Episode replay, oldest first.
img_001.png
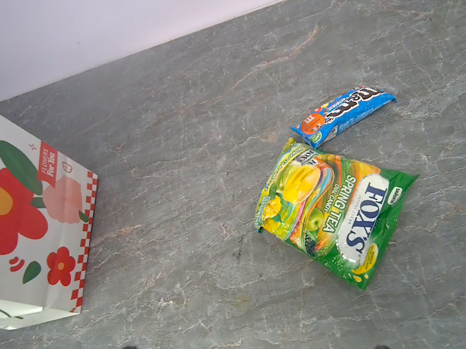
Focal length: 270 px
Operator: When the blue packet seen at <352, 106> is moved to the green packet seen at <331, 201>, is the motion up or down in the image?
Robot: Down
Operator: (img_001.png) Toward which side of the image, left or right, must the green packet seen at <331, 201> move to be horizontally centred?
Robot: Left
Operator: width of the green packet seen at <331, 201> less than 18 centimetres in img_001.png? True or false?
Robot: True
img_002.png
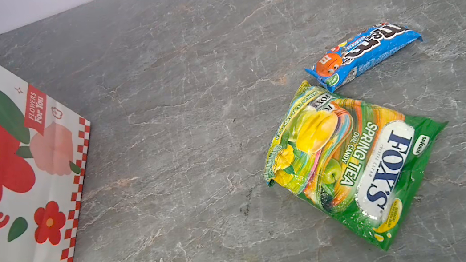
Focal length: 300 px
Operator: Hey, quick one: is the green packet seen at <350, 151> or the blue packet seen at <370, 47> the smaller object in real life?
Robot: The blue packet
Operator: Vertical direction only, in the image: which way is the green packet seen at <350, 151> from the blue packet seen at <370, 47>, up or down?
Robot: Down
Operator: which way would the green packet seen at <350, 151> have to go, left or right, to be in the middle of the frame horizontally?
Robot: Left
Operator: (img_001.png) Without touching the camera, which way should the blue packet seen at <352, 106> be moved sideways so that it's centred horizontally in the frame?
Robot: Left
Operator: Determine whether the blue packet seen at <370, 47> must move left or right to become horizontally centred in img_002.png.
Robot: Left
